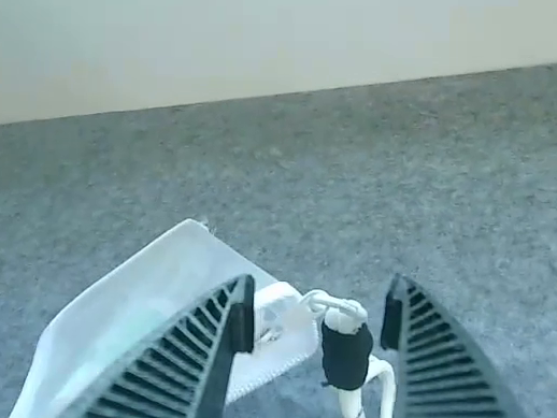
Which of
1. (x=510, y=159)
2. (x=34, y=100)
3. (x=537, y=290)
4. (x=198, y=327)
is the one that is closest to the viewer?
(x=198, y=327)

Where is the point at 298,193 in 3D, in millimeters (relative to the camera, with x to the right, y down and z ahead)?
(15, -12, 374)

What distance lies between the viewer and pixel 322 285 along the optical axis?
309 millimetres

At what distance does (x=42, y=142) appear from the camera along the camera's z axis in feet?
1.719

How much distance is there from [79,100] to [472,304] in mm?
446

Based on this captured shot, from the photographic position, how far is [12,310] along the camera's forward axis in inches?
14.26

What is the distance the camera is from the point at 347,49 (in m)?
0.440

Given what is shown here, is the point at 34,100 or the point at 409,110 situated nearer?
the point at 409,110

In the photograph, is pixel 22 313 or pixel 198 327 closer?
pixel 198 327

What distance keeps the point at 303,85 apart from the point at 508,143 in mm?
200

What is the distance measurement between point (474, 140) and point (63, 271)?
330mm

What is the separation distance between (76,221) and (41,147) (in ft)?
0.490

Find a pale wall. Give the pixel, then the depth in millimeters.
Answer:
(277,13), 424 millimeters

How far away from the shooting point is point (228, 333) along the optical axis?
0.113 m

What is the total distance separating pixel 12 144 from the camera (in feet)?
1.759

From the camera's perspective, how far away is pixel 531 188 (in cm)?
32.2

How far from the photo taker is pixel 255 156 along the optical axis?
16.53 inches

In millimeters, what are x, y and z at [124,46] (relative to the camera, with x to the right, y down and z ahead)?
(-149, -157, 471)
